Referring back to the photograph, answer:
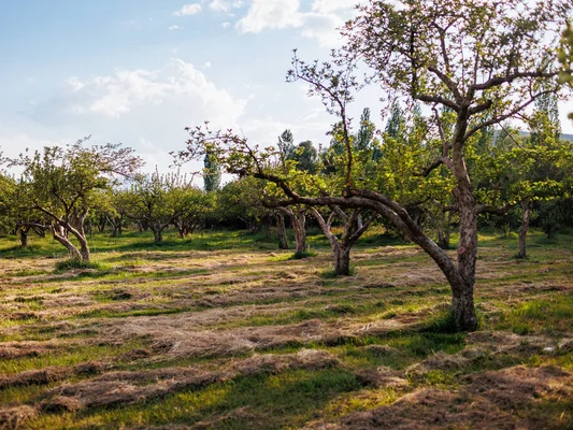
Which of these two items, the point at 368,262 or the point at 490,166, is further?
the point at 368,262

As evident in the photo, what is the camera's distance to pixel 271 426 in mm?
6043

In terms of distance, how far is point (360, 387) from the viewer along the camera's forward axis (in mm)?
7255

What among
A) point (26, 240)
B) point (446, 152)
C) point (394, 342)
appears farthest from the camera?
point (26, 240)

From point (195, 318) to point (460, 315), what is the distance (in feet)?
23.7

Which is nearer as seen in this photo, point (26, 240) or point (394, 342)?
point (394, 342)

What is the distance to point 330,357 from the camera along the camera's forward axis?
8579 millimetres

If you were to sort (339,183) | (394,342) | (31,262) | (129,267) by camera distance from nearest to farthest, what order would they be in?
1. (394,342)
2. (339,183)
3. (129,267)
4. (31,262)

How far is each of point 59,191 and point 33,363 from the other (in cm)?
1937

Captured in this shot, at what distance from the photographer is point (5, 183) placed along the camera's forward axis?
33568 millimetres

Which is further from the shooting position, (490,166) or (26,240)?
(26,240)

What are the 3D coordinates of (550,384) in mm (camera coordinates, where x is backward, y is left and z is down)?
(-6825, -4163, 2665)

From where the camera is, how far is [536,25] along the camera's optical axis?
31.4 ft

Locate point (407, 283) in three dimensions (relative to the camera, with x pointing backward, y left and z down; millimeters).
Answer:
(-18068, -5065, 2846)

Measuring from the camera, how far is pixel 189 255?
35.1 metres

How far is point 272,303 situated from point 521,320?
755 centimetres

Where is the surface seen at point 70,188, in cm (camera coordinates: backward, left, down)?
(-2613, 1303, -159)

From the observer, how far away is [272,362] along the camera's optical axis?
8.29 meters

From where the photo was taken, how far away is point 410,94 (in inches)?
460

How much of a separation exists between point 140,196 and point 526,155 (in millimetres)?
39170

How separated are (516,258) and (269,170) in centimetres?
2139

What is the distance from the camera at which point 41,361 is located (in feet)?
30.2

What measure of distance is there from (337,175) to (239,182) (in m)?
25.9
